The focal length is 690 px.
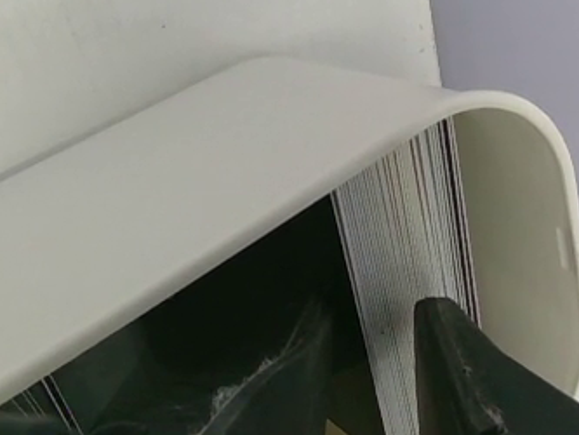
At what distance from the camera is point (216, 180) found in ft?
0.39

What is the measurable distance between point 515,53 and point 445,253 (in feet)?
0.35

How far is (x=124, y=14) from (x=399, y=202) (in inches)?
2.97

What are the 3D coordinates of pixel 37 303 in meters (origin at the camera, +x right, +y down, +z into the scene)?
(-0.035, 0.012, 0.103)

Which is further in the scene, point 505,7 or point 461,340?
point 505,7

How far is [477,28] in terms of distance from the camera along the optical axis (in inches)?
8.68

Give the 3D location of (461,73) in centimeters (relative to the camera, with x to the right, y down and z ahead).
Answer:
(5.7, -4.8, 22.1)

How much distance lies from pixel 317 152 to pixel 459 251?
5.8cm

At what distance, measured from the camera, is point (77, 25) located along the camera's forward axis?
15.5 cm

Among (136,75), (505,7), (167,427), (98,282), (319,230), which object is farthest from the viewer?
(505,7)

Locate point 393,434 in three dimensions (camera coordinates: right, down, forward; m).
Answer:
(0.026, 0.053, 0.165)

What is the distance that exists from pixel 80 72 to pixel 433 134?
7.9 centimetres

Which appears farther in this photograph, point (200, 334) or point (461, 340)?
point (200, 334)

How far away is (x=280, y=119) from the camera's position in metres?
0.13

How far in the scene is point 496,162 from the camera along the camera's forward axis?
5.65 inches

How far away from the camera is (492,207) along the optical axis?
0.502 ft

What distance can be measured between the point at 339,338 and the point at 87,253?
0.07 meters

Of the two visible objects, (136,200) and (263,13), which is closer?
(136,200)

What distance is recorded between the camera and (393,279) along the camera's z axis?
149mm

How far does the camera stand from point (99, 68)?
161 mm

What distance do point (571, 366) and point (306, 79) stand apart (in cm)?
9.4

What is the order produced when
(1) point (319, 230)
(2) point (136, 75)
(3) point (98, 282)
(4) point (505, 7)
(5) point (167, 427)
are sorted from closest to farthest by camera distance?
(5) point (167, 427) < (3) point (98, 282) < (1) point (319, 230) < (2) point (136, 75) < (4) point (505, 7)

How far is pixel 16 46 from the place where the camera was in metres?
0.15
